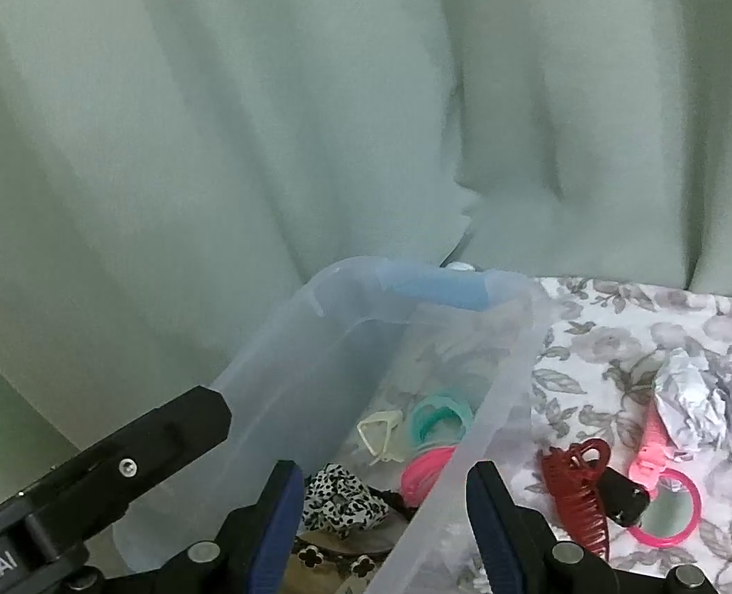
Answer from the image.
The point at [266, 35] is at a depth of 13.9 inches.
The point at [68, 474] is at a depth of 3.1 inches.
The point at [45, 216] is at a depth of 9.9 inches.
